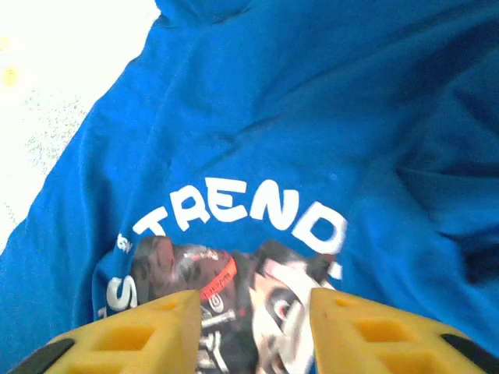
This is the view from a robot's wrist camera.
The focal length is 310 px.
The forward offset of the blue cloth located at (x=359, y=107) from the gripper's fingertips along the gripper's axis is 0.102 m.
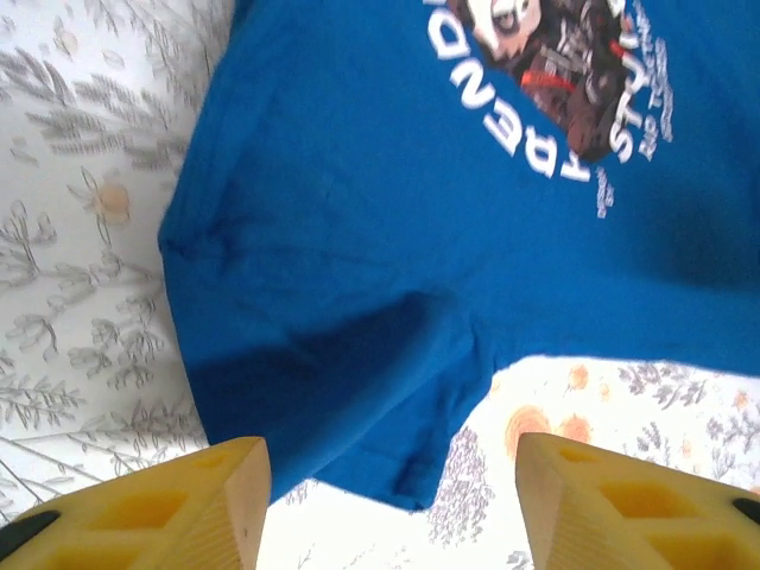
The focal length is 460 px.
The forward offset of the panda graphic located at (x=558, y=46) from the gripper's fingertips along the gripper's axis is 0.309 m.
